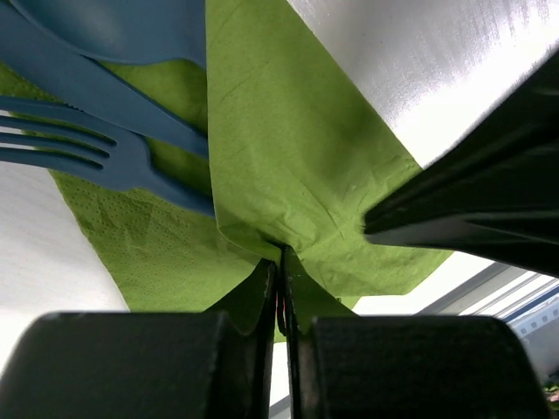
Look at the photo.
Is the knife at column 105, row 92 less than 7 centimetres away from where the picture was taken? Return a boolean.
False
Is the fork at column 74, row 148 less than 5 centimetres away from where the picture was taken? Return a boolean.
False
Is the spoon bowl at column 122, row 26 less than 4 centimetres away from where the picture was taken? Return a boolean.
False
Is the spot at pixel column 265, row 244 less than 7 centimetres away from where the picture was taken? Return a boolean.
False
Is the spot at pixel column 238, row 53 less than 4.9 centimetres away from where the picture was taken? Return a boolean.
False
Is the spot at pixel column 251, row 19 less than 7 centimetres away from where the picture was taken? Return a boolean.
False
